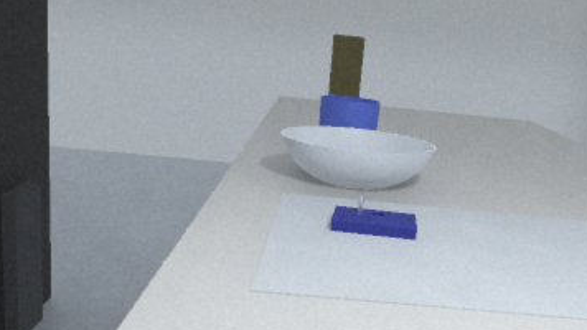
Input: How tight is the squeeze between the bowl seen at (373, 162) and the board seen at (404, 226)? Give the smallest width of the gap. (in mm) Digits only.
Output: 101
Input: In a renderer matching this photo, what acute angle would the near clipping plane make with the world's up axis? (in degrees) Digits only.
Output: 11
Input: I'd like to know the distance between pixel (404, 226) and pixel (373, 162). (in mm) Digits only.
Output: 159
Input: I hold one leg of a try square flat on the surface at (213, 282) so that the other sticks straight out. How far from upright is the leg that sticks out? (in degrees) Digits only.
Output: 0
